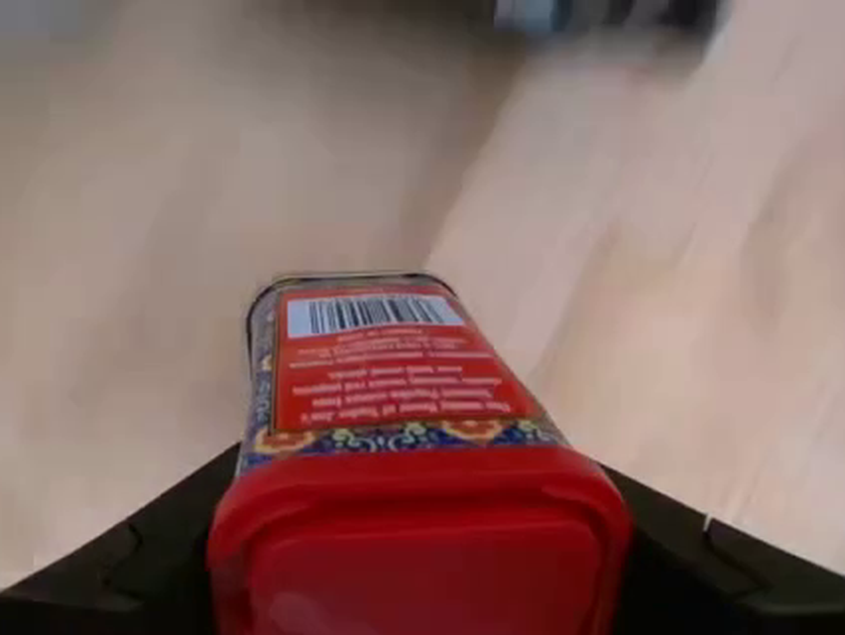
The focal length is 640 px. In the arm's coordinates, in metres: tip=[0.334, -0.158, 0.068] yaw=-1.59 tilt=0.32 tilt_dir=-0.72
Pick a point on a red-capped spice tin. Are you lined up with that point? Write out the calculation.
Red-capped spice tin: pixel (421, 528)
Where the gripper would land: (399, 474)
Gap right in the image ≈ -0.012 m, ignoring height (the point only appears right of the landing spot because of the viewpoint)
Gap up in the image ≈ 0.008 m, ignoring height (the point only appears below the landing spot because of the viewpoint)
Image right, in the arm's axes = (cos(yaw), sin(yaw)) = (cos(-1.59), sin(-1.59)) = (-0.019, -1.000)
Image up, in the arm's axes = (-sin(yaw), cos(yaw)) = (1.000, -0.019)
Move = gap right * image right + gap up * image up = -0.012 * (-0.019, -1.000) + 0.008 * (1.000, -0.019) = (0.008, 0.012) m
Goal = tip + move = (0.334, -0.158) + (0.008, 0.012) = (0.342, -0.146) m
Distance to move = sqrt(0.008^2 + 0.012^2) = 0.014 m
Lined up (within 0.02 m)? 0.014 < 0.02, so yes
